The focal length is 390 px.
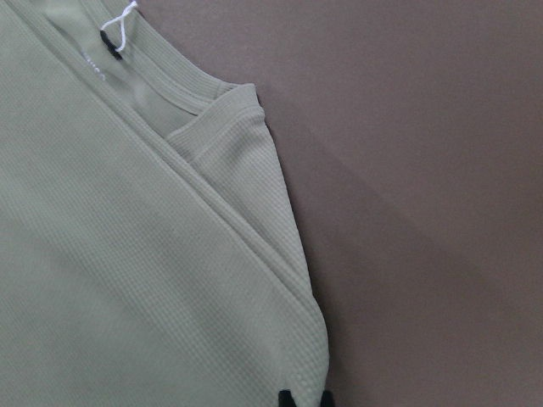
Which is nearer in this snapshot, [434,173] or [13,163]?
[434,173]

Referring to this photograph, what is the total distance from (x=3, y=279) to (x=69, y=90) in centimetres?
11.8

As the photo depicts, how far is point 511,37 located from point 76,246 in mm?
266

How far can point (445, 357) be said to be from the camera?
19.4cm

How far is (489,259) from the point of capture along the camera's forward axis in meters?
0.198

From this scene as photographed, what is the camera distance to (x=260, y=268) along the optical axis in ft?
0.625

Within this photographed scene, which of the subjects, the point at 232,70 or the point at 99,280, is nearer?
the point at 99,280

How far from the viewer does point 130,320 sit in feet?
0.668

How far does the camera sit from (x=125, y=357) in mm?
202

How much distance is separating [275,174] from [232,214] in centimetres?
3.2

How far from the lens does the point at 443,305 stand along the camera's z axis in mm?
197

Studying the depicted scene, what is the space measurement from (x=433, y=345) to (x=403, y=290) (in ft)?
0.098

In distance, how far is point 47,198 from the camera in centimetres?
22.7

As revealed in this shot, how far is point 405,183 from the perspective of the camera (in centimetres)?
20.8

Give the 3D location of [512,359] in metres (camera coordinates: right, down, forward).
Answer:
(0.117, 0.076, 0.190)

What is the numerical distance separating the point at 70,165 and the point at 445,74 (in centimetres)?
21.9

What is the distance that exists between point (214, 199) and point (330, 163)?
6.6cm

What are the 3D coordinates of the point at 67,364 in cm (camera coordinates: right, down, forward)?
(-11.1, 8.7, 21.1)

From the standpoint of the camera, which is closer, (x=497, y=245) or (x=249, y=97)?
(x=497, y=245)

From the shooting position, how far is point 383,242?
0.205 metres

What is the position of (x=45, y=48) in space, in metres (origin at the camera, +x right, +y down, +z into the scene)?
(-0.143, -0.097, 0.246)
